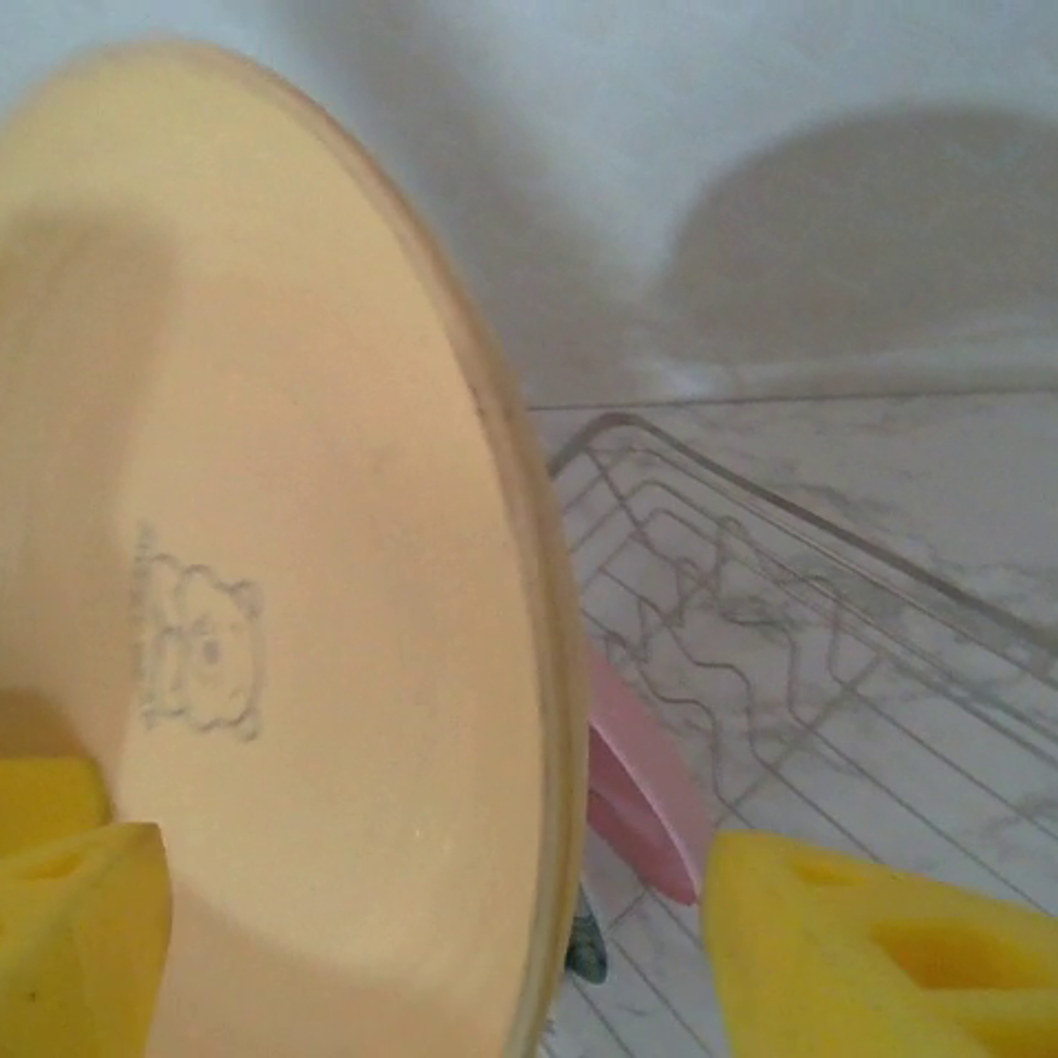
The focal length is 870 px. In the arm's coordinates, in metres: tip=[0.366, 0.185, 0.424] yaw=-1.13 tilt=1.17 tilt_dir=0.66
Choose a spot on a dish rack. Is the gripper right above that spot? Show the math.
Dish rack: at (856, 706)
Going straight down, the gripper lands at: (493, 908)
Offset right in the image: about 0.055 m
Offset up in the image: about 0.201 m
Image right, in the arm's axes = (cos(yaw), sin(yaw)) = (cos(-1.13), sin(-1.13)) = (0.427, -0.904)
Image up, in the arm's axes = (-sin(yaw), cos(yaw)) = (0.904, 0.427)
Move = offset right * image right + offset up * image up = 0.055 * (0.427, -0.904) + 0.201 * (0.904, 0.427) = (0.205, 0.036) m
New position = tip + move = (0.366, 0.185) + (0.205, 0.036) = (0.571, 0.221) m
Distance to move = sqrt(0.205^2 + 0.036^2) = 0.208 m
Lined up (within 0.02 m)? 0.208 >= 0.02, so no
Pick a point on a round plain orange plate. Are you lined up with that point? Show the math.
Round plain orange plate: at (223, 523)
Going straight down, the gripper lands at: (493, 908)
Offset right in the image: about -0.048 m
Offset up in the image: about 0.071 m
Image right, in the arm's axes = (cos(yaw), sin(yaw)) = (cos(-1.13), sin(-1.13)) = (0.427, -0.904)
Image up, in the arm's axes = (-sin(yaw), cos(yaw)) = (0.904, 0.427)
Move = offset right * image right + offset up * image up = -0.048 * (0.427, -0.904) + 0.071 * (0.904, 0.427) = (0.044, 0.074) m
New position = tip + move = (0.366, 0.185) + (0.044, 0.074) = (0.410, 0.259) m
Distance to move = sqrt(0.044^2 + 0.074^2) = 0.086 m
Lined up (within 0.02 m)? 0.086 >= 0.02, so no
